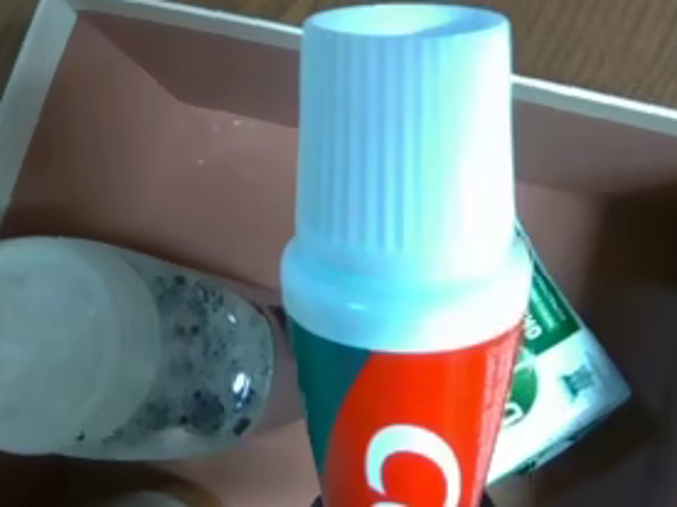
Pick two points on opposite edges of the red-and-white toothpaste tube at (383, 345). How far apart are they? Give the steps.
Actual size ~ 1.7 cm
Edge pixels: (294, 345), (515, 345)
Size in the image = 515 - 294 = 221 px
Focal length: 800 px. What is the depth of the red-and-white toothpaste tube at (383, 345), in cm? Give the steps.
Depth = focal length * actual size / size in the image = 800 * 1.7 / 221 = 6.2 cm
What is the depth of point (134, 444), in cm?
16.5
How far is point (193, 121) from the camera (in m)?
0.29
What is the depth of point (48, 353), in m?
0.14
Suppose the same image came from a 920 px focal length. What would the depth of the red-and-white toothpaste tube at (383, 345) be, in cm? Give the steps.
Depth = focal length * actual size / size in the image = 920 * 1.7 / 221 = 7.1 cm
